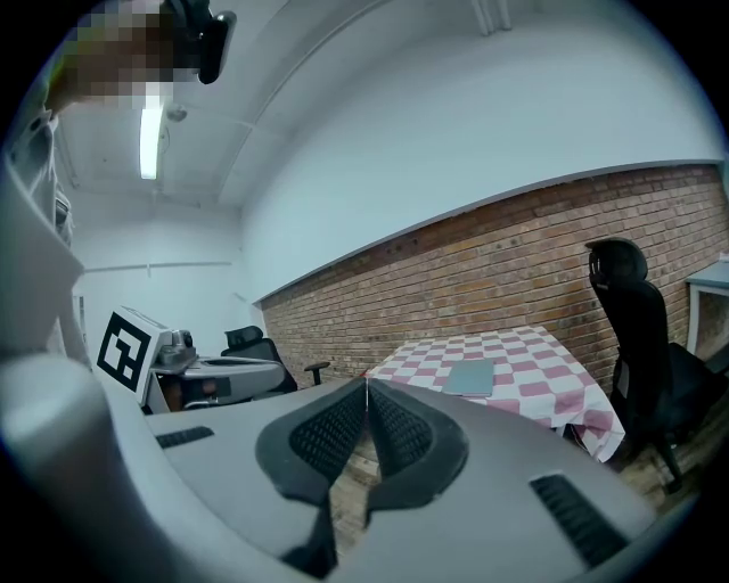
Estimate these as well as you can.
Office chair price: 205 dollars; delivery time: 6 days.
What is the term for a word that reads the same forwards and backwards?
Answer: A palindrome.
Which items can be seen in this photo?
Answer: The photo shows a table with a checkered cloth, a flat grey rectangular item, black office chairs, a brick wall, a ceiling light and a second device bearing a black-and-white marker.
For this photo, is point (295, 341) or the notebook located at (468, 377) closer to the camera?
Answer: the notebook located at (468, 377)
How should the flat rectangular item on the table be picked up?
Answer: It should be gripped gently by one edge and lifted slowly so that the cloth beneath it is not dragged along.
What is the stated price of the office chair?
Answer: The stated price of the office chair is 205 dollars.
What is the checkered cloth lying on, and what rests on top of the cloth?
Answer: The checkered cloth lies on a table, and a flat grey rectangular item rests on top of it.
